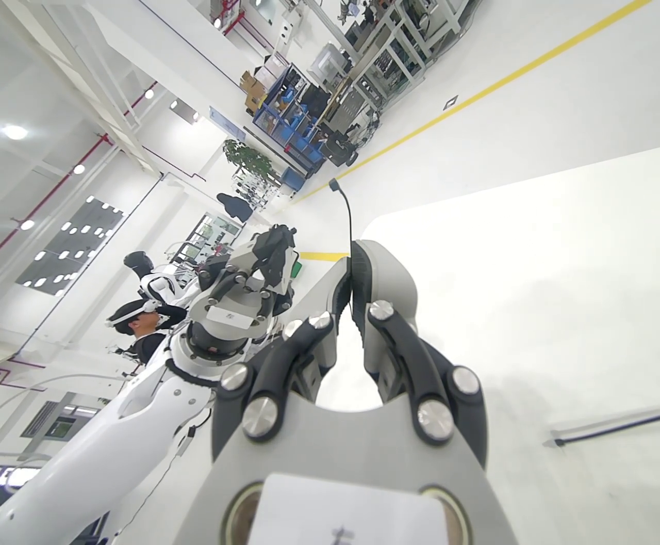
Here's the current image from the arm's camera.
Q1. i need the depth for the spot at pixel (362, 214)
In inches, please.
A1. 92.1 in

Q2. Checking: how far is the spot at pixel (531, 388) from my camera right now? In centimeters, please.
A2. 20.4 cm

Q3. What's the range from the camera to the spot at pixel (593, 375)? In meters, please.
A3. 0.181 m

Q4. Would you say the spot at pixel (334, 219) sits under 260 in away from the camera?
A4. yep

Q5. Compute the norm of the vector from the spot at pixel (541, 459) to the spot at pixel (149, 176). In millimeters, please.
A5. 7772 mm

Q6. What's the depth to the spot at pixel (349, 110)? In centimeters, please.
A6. 381.0 cm

